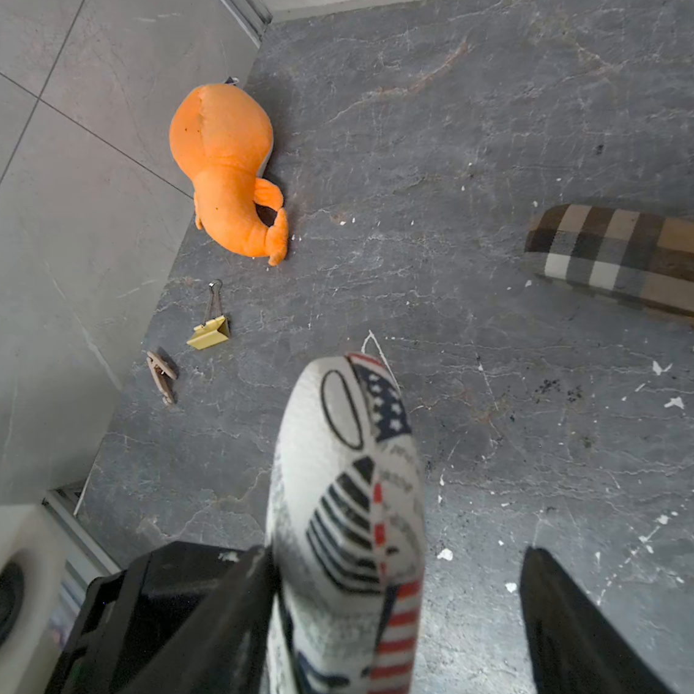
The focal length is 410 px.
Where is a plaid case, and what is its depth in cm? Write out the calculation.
Position in the image: (671, 265)
Opposite edges: (649, 308), (668, 217)
Size in pixels = sqrt((668 - 649)^2 + (308 - 217)^2) = 93 px
True size: about 6.0 cm
Depth = focal length * true size / size in pixels = 410 * 6.0 / 93 = 26.5 cm
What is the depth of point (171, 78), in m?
0.584
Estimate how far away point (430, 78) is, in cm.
44.8
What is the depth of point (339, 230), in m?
0.453
